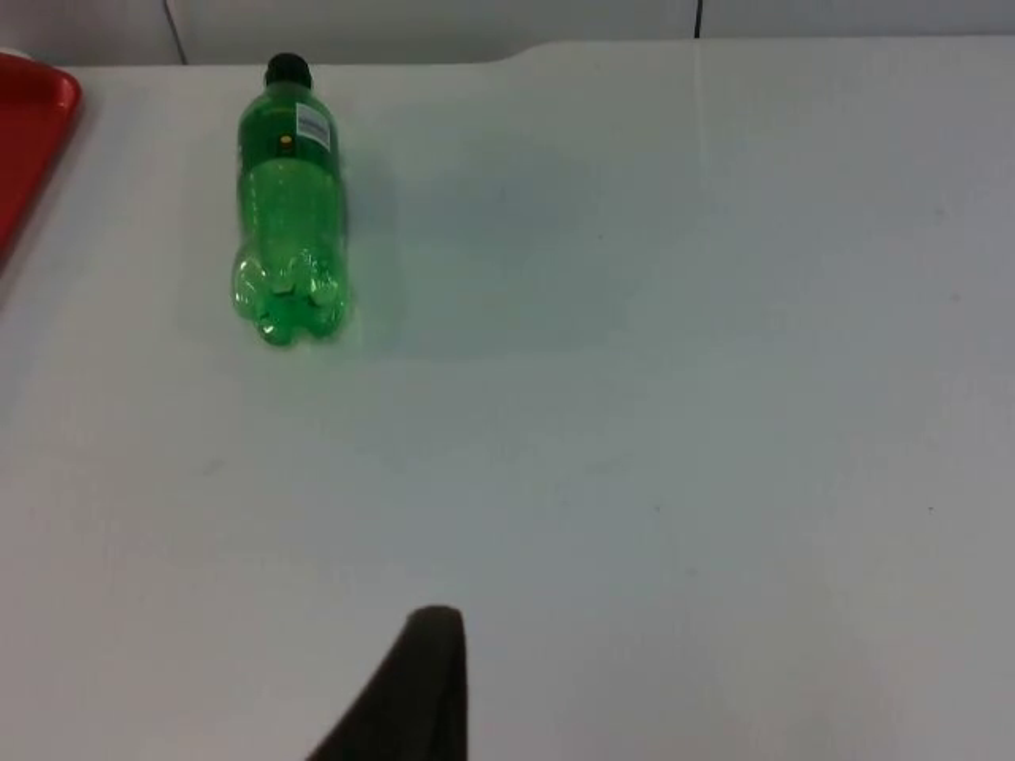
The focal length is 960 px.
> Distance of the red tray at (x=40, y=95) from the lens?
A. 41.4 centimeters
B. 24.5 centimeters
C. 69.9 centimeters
C. 69.9 centimeters
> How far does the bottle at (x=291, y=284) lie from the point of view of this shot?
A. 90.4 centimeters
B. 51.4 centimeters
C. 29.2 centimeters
B. 51.4 centimeters
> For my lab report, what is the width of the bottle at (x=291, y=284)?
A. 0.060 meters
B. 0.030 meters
A. 0.060 meters
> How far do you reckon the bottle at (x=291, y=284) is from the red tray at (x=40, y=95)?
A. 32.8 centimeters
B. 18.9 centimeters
A. 32.8 centimeters
